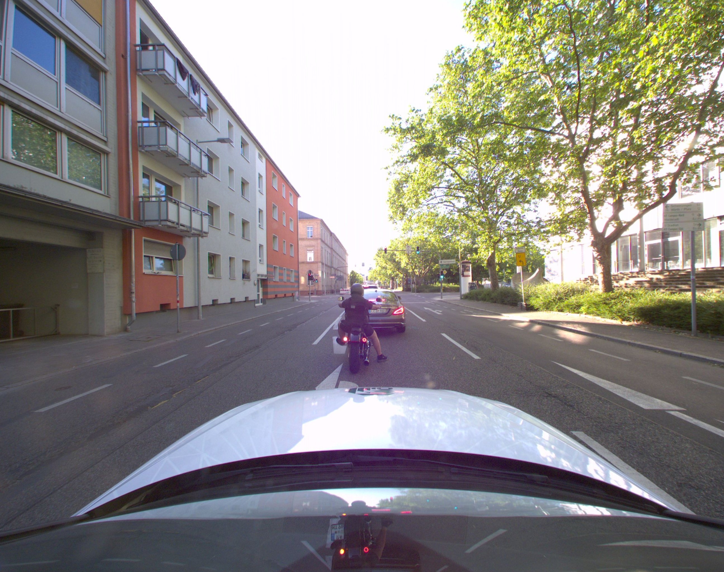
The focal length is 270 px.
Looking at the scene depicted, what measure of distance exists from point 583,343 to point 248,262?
1877 centimetres

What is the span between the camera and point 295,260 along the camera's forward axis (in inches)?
1200

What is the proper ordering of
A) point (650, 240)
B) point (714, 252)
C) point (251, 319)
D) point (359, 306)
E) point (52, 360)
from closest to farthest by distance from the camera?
point (359, 306), point (52, 360), point (251, 319), point (714, 252), point (650, 240)

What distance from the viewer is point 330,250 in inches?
2368

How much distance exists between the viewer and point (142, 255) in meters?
10.1

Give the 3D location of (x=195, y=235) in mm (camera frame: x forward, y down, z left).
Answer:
(11933, -2136, 7572)

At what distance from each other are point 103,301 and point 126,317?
932mm

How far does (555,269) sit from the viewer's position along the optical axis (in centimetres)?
3217

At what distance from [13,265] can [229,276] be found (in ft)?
26.7

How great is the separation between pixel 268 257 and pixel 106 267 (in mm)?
13595

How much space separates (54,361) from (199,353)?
2.89 meters

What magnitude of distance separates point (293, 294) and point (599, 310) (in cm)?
2561

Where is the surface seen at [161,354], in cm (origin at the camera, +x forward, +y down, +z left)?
(680, 175, 516)

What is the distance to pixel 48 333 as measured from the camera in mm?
8943

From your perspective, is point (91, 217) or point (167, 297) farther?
point (167, 297)

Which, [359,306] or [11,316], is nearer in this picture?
[359,306]

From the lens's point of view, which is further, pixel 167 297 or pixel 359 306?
pixel 167 297

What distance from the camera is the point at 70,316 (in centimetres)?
906

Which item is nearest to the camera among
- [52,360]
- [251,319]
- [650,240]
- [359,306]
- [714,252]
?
[359,306]

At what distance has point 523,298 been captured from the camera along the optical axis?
1546cm

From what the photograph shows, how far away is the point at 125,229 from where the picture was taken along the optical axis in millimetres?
9244

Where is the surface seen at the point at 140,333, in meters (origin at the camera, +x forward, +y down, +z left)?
(9.41, 1.68, 7.86)

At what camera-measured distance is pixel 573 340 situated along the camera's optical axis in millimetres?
7401
